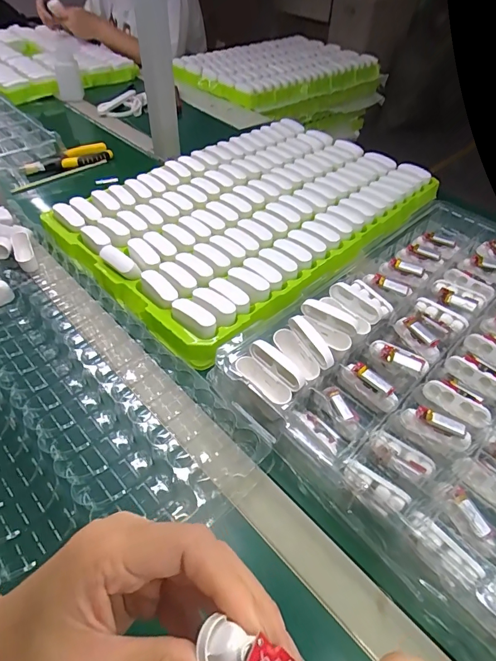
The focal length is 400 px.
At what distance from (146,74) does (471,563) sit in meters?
0.81

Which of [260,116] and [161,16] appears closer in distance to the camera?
[161,16]

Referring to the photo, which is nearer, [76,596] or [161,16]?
[76,596]

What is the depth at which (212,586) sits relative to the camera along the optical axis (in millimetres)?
154

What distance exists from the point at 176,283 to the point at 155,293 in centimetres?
3.0

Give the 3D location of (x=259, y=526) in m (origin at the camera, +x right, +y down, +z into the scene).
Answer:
(0.010, 0.169, 0.342)

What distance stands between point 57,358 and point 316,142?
2.099 feet

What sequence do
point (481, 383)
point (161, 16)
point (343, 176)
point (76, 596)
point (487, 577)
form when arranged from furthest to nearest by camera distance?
point (343, 176) > point (161, 16) > point (481, 383) > point (487, 577) > point (76, 596)

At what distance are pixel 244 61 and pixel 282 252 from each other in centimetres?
92.9

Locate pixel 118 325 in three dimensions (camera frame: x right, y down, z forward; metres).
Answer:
(-0.163, -0.006, 0.498)

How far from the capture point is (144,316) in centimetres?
49.6

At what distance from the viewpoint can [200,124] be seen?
99.9 cm

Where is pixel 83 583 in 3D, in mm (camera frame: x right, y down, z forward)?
(-64, 98, 154)

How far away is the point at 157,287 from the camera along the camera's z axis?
503 millimetres

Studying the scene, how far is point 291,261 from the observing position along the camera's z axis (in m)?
0.53

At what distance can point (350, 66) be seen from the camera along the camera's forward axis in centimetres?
115.5

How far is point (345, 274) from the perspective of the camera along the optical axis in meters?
0.49

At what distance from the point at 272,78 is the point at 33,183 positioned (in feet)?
2.26

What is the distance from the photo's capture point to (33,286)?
0.53 m

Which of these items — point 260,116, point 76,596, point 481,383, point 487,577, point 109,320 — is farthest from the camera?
point 260,116

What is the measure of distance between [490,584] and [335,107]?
48.34 inches

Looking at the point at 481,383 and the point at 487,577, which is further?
the point at 481,383

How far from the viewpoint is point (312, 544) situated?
32.6 centimetres
